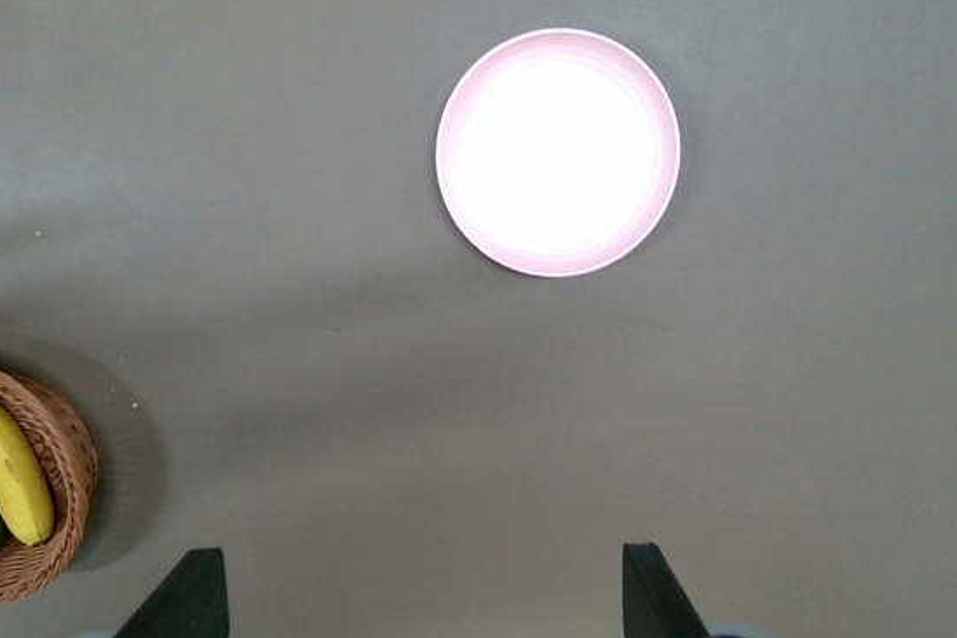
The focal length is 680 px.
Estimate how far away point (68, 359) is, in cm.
63.4
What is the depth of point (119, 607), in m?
0.69
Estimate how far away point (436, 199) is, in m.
0.58
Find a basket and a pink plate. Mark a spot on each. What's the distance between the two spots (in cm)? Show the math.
Basket: pixel (60, 440), depth ~ 57.7 cm
Pink plate: pixel (556, 152), depth ~ 56.2 cm
Difference in the image plane ~ 49.0 cm
Depth difference = 57.7 - 56.2 = 1.5 cm
Straight-line distance = sqrt(difference in the image plane**2 + depth difference**2) = sqrt(49.0**2 + 1.5**2) = 49.0 cm
